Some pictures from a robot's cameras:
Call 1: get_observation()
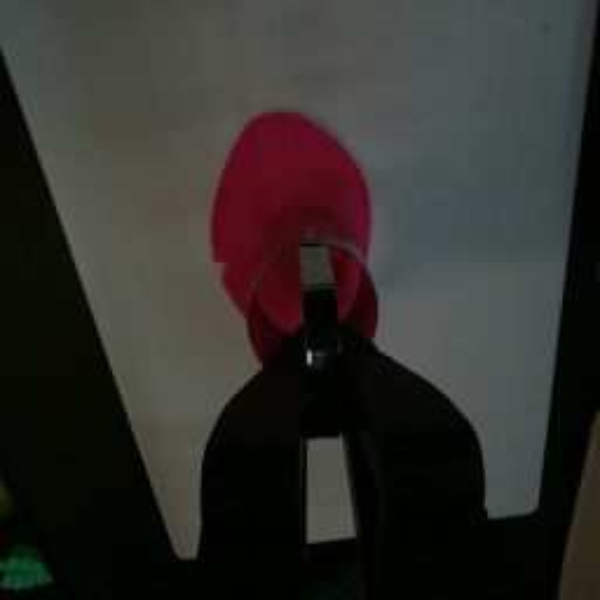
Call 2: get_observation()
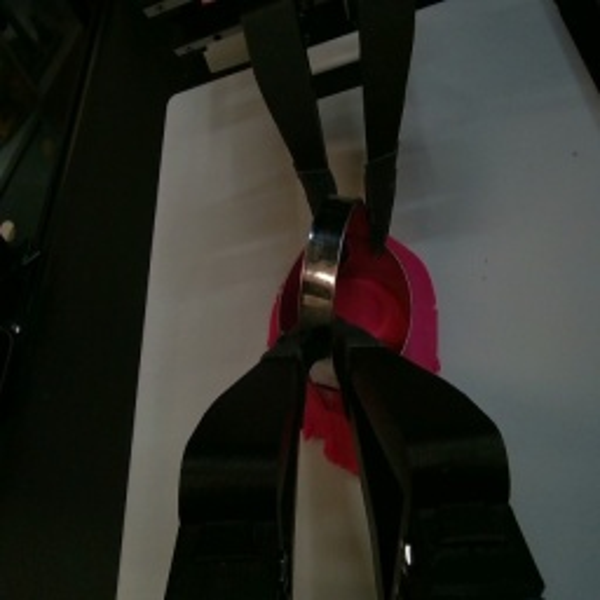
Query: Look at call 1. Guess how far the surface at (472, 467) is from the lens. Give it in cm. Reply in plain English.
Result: Estimated at 7.0 cm.
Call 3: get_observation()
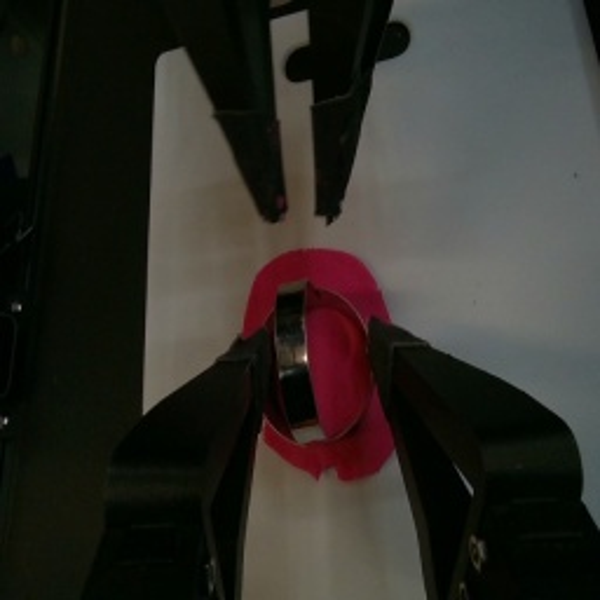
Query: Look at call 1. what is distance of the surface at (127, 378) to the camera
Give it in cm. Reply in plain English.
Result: Estimated at 23.3 cm.
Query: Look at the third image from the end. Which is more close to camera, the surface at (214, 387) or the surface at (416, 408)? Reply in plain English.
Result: The surface at (416, 408) is nearer the lens.
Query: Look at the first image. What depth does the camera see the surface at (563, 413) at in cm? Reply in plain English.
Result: About 23.6 cm.
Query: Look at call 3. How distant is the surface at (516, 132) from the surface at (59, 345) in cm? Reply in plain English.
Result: Looks like 29.2 cm.
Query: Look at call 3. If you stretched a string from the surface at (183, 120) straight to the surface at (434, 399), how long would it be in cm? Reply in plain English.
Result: 22.7 cm or so.
